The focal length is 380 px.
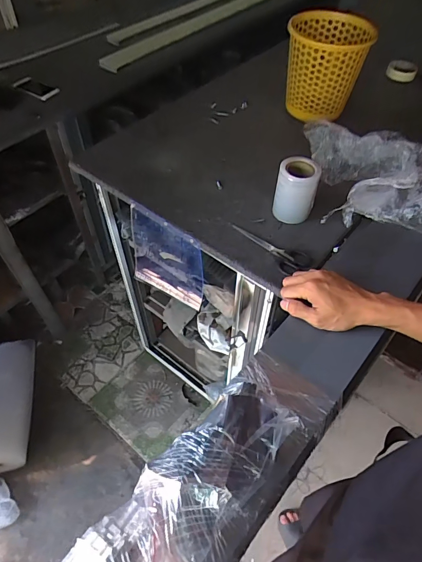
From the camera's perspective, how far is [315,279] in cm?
53.4

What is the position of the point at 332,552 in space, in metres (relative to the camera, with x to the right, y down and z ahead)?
(0.128, 0.286, 0.371)

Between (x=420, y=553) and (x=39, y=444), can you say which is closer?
(x=420, y=553)

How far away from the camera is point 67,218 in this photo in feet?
5.756

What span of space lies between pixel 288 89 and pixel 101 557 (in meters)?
1.015

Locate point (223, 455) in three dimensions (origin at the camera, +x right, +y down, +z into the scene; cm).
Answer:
(1.3, 18.5, 38.6)

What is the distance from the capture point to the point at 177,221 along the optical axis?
0.773m

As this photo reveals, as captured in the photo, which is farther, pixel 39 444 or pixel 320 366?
pixel 39 444

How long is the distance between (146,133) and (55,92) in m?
0.351

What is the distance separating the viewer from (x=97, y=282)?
1911 mm

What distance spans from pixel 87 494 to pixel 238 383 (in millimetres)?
1228

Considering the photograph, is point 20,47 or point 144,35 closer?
point 20,47

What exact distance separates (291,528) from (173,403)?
652mm

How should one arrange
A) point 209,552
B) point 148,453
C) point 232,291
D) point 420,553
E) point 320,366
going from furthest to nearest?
point 148,453, point 232,291, point 320,366, point 209,552, point 420,553

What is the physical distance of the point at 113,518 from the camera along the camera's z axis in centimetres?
37.8

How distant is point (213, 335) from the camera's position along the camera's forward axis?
1.152 meters

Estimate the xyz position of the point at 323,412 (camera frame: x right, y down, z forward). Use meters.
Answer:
(0.142, 0.165, 0.459)

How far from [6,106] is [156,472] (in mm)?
1175

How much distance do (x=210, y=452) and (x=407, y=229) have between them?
1.715 ft

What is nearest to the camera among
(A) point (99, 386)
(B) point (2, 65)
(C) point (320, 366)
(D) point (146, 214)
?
(C) point (320, 366)

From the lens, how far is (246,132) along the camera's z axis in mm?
992

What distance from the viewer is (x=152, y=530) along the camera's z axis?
0.349 meters

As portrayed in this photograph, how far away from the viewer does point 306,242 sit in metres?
0.745
